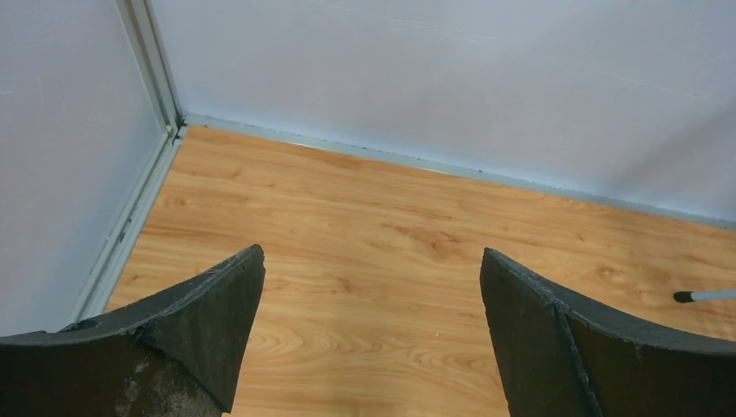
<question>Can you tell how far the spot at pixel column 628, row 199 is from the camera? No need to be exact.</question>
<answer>~77 centimeters</answer>
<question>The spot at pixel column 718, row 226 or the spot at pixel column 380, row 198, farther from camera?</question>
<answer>The spot at pixel column 718, row 226</answer>
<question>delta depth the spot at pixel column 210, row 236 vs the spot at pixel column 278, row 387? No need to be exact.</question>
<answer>~8 centimeters</answer>
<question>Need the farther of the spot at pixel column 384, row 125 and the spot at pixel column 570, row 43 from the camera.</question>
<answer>The spot at pixel column 384, row 125</answer>
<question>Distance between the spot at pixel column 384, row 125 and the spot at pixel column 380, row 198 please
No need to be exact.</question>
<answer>~13 centimeters</answer>
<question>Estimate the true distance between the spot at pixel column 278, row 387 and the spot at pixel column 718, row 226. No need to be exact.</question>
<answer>~92 centimeters</answer>
